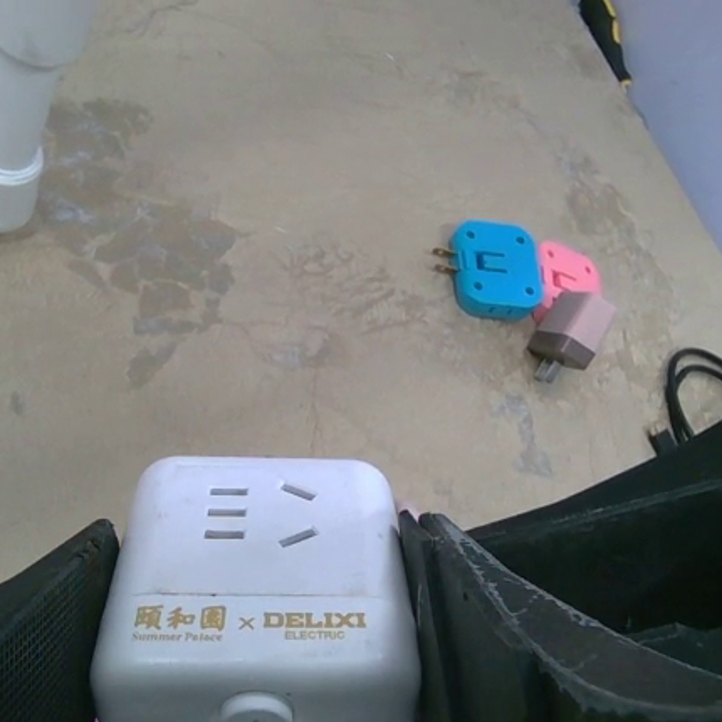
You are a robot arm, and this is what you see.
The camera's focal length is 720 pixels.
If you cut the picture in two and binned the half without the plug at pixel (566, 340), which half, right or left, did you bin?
Left

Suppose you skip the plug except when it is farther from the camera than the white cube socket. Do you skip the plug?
No

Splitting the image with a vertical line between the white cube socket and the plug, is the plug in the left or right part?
Right

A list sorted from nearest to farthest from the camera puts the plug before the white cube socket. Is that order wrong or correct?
Wrong

